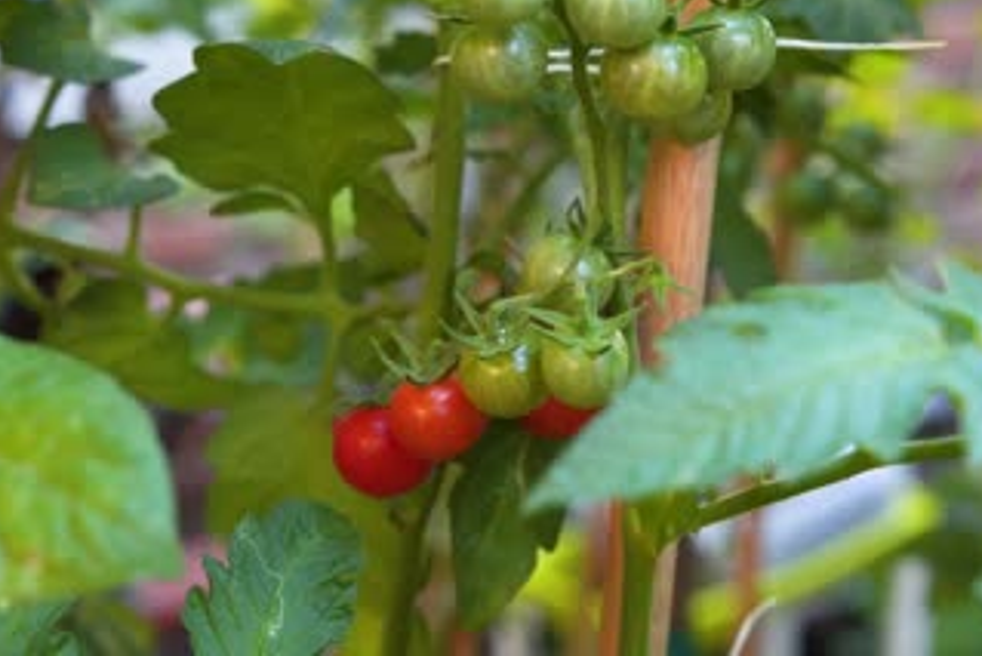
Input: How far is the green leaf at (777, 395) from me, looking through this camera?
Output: 55.0 centimetres from the camera.
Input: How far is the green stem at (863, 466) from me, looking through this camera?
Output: 62.1 centimetres from the camera.
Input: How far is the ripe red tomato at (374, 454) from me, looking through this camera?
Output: 73.2 centimetres from the camera.
